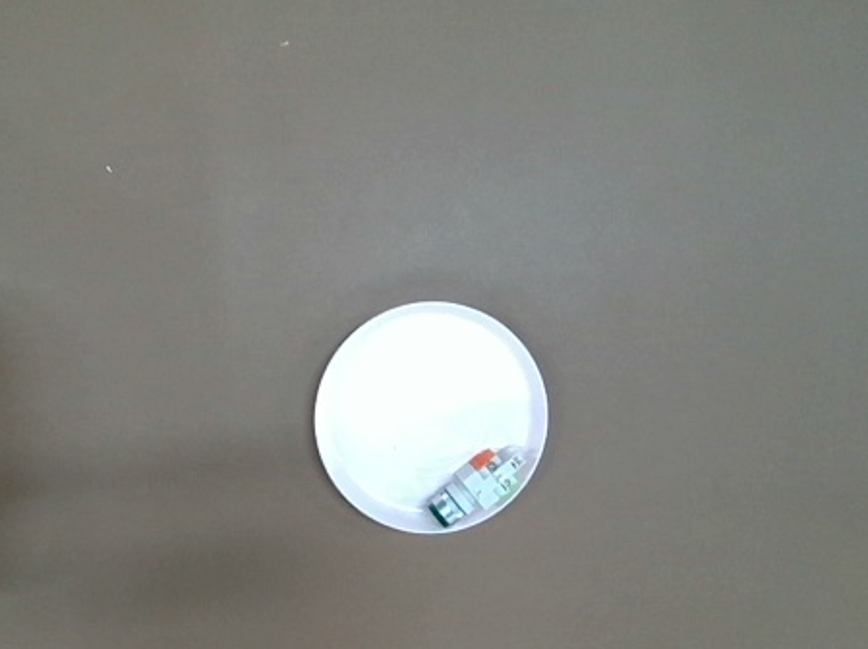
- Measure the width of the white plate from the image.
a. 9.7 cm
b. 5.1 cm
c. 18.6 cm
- c
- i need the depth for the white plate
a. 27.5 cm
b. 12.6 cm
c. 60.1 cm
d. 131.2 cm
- c
